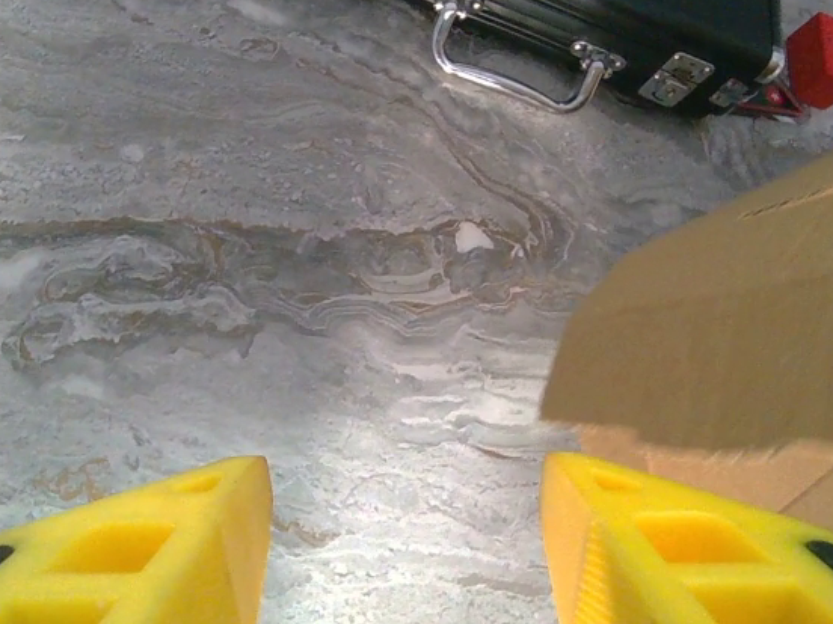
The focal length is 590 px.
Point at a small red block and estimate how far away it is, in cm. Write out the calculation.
Pixel: (821, 45)
Endpoints: (817, 14), (828, 106)
Size in pixels = sqrt((828 - 817)**2 + (106 - 14)**2) = 93 px
Real size ~ 6.9 cm
Depth = focal length * real size / size in pixels = 590 * 6.9 / 93 = 43.8 cm
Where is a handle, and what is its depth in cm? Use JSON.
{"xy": [453, 3], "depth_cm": 33.8}
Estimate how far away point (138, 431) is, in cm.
25.0
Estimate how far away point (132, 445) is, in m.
0.248
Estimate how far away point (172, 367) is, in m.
0.263
